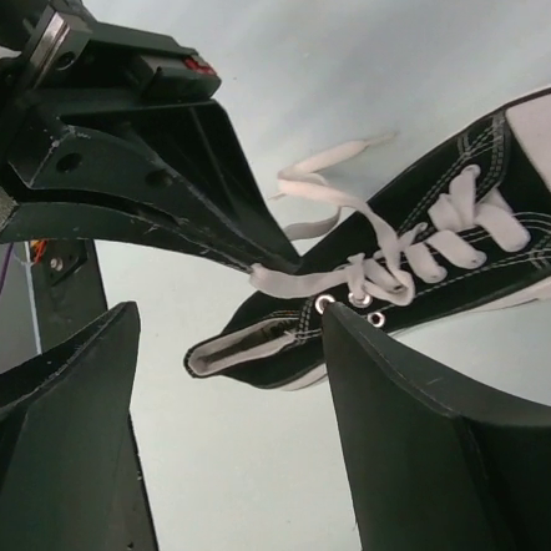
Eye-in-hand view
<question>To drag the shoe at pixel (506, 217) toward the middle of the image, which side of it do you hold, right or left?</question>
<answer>left</answer>
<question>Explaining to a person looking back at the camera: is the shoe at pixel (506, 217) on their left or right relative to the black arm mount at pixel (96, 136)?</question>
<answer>left</answer>
